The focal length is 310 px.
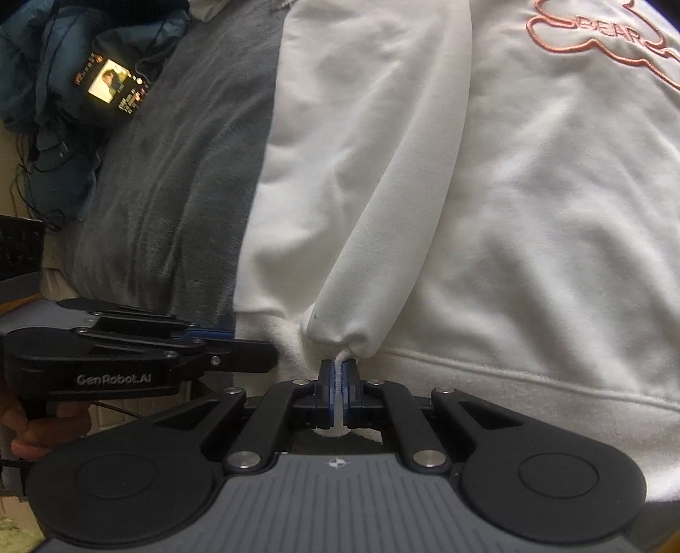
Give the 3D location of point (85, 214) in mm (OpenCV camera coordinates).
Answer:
(-510, -159, 480)

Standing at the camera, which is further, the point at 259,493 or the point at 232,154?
the point at 232,154

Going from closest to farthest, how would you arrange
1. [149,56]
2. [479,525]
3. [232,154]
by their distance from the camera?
1. [479,525]
2. [232,154]
3. [149,56]

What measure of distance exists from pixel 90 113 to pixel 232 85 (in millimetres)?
347

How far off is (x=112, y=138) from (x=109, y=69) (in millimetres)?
150

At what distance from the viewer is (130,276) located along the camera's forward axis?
1.157 ft

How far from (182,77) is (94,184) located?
0.949ft

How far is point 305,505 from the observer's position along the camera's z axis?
47 millimetres

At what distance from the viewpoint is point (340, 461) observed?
59 mm

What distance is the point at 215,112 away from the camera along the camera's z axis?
30.2 centimetres

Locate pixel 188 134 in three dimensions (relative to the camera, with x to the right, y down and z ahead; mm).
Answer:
(-182, -193, 322)

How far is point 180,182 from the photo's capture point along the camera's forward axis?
310mm

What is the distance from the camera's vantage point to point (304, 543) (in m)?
0.039

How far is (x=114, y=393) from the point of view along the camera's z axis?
4.81 inches

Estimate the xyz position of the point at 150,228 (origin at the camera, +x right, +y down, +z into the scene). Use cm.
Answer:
(-22.7, -7.9, 33.3)

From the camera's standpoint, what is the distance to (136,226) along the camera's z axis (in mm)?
354

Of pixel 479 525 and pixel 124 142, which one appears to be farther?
pixel 124 142

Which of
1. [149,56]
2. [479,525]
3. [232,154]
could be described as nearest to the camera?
[479,525]

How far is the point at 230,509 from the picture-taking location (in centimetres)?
4.5

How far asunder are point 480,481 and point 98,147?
70.4 cm

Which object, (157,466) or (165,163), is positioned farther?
(165,163)

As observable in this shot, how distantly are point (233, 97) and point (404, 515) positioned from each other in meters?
0.373
